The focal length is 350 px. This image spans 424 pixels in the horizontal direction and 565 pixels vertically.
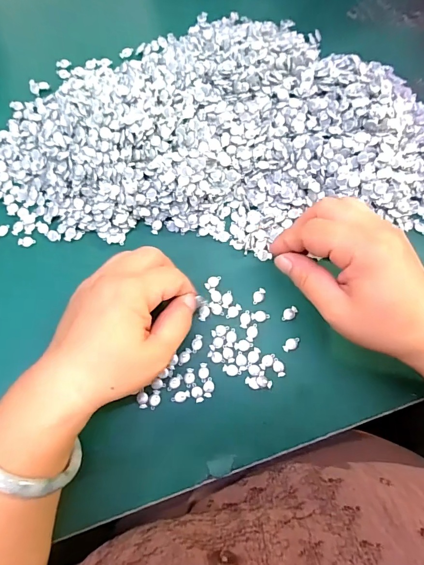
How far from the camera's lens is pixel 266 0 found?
35.6 centimetres

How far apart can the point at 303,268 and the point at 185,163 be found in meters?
0.13

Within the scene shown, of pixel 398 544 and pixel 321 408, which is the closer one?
pixel 398 544

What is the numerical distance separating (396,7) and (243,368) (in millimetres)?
378

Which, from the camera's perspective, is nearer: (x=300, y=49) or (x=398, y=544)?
(x=398, y=544)

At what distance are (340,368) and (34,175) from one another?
30.0cm

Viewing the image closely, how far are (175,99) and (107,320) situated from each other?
20.1 cm

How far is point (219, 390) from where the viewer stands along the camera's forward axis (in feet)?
0.89

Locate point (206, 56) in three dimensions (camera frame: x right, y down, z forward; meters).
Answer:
(-0.004, -0.196, 0.308)

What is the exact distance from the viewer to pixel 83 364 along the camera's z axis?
20.3cm

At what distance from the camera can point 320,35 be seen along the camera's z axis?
0.34 metres

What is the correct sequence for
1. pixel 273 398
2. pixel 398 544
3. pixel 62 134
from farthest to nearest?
pixel 62 134
pixel 273 398
pixel 398 544

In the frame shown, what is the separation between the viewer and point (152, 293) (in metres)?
0.22

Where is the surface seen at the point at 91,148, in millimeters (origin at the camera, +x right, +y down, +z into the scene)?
(-96, -108, 284)

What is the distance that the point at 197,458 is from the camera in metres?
0.26

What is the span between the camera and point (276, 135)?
0.30m

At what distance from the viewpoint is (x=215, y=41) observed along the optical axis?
31.8cm

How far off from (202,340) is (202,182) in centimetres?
12.7

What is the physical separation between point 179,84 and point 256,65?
6.8cm

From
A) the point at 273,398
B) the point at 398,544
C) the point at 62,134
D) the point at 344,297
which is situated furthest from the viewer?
the point at 62,134

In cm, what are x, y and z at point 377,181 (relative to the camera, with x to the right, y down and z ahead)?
(13.1, -8.0, 28.0)

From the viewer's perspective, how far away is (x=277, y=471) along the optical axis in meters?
0.22
